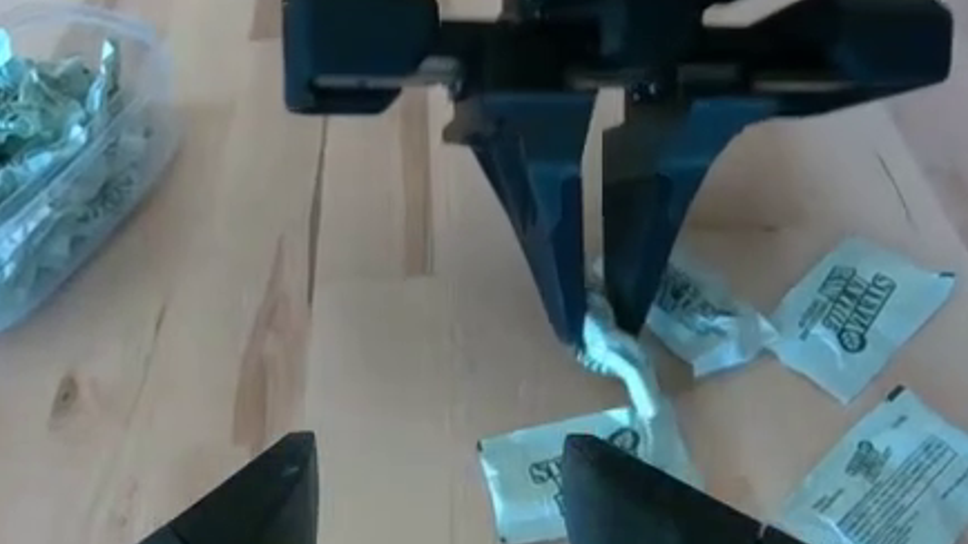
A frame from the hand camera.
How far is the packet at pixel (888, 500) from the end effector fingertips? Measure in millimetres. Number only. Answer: 154
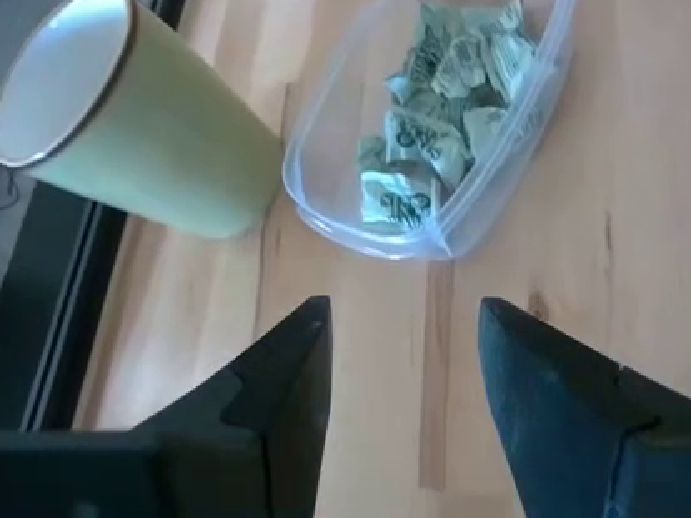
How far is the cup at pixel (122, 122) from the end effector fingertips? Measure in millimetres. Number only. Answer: 165
